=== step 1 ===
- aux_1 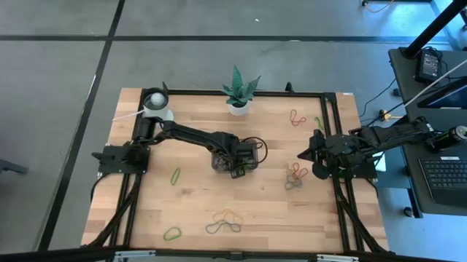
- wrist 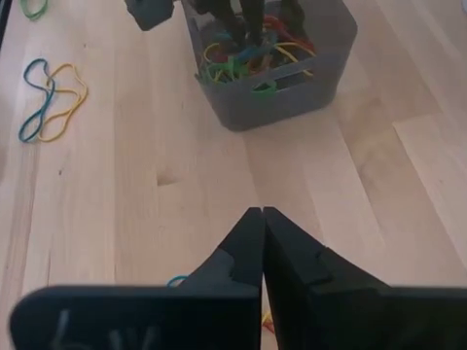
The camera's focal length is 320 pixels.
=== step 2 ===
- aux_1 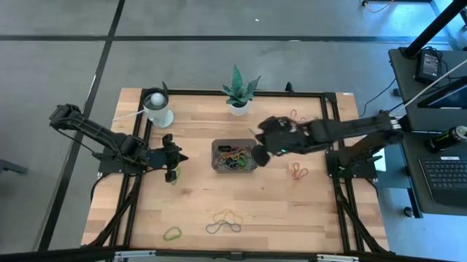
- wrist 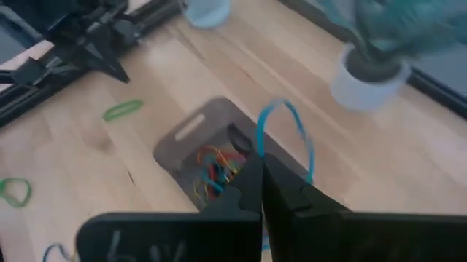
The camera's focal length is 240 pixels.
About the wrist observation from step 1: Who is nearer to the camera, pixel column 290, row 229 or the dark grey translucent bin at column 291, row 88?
pixel column 290, row 229

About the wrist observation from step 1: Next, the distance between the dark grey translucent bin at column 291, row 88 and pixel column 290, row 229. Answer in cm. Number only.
21.9

